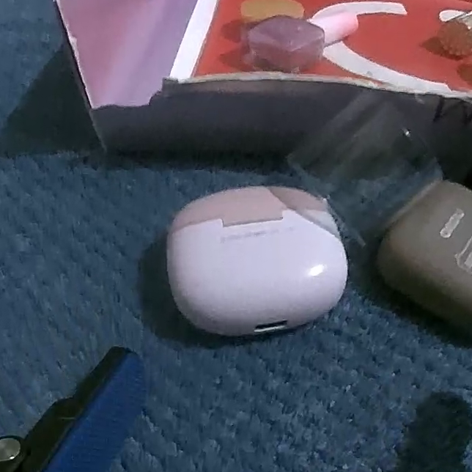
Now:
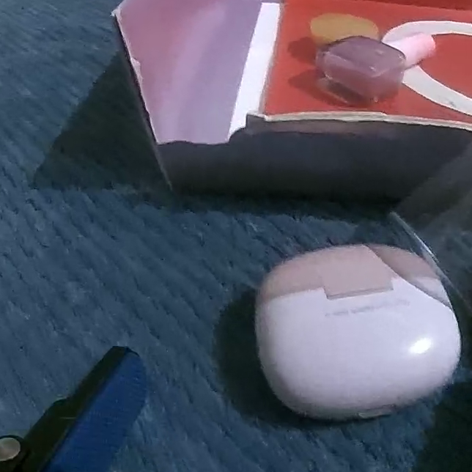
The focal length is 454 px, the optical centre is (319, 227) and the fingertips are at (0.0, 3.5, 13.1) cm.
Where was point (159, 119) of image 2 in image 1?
[97, 92]
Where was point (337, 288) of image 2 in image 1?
[233, 219]
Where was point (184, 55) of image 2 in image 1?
[126, 40]
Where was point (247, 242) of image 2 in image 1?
[169, 193]
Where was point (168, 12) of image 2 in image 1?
out of view
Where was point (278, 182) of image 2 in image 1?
[200, 141]
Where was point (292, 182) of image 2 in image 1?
[209, 140]
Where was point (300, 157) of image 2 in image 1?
[217, 118]
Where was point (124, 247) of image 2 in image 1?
[65, 203]
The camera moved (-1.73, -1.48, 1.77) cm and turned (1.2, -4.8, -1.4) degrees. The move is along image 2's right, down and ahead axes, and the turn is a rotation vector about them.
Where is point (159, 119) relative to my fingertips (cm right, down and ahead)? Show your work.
Same point in image 1: (97, 92)
Lens distortion: too large to triangulate
Depth by eye ~ 14.4 cm
Right of the camera ~ -5.4 cm
Down from the camera ~ -3.7 cm
From the fingertips = (right, down, depth) - fingertips = (-5.4, -3.7, 14.4) - (0.0, 3.5, 13.1) = (-5.4, -7.2, 1.3) cm
If I closed now, would that point be between the fingertips? no
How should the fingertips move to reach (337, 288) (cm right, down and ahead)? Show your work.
Same point in image 1: (233, 219)
Lens distortion: small
With the camera's turn undone = (233, 219) rotated by (-1.2, 4.8, 1.4) degrees = (272, 227)
Shift in x = 272 - 337 = -65 px
Pixels from centre = 272 - 319 = -47 px
Depth = (focal length * move right - pixels from centre * move ahead) / shift = (454 * (-1.73) - (-47) * 1.77) / (-65) = (-785.42 - (-83.19)) / (-65) = -702.23 / (-65) = 10.8 cm
Right of the camera = (x - centre x) * depth / focal length = (337 - 319) * 10.8 / 454 = 0.4 cm
Down from the camera = (y - centre y) * depth / focal length = (288 - 227) * 10.8 / 454 = 1.5 cm
From the fingertips = (right, down, depth) - fingertips = (0.4, 1.5, 10.8) - (0.0, 3.5, 13.1) = (0.4, -2.0, -2.3) cm
If I closed now, would that point be between the fingertips? no
